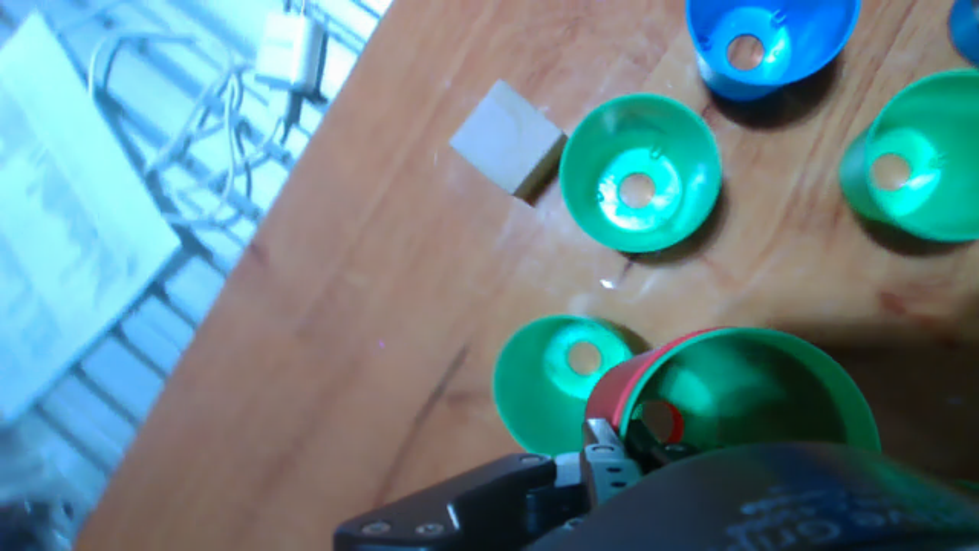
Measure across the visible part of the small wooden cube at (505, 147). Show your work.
Actual size ≈ 4.7 cm
Endpoints: (483, 174), (538, 110)
Size in the image = sqrt((538 - 483)^2 + (174 - 110)^2) = 84 px
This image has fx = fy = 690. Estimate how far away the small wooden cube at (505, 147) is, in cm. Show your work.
Distance = focal length * actual size / size in the image = 690 * 4.7 / 84 = 38.6 cm
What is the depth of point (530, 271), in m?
0.444
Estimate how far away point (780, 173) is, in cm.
40.9
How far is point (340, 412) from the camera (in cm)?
47.6
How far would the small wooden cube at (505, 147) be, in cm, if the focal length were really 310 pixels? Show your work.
Distance = focal length * actual size / size in the image = 310 * 4.7 / 84 = 17.3 cm
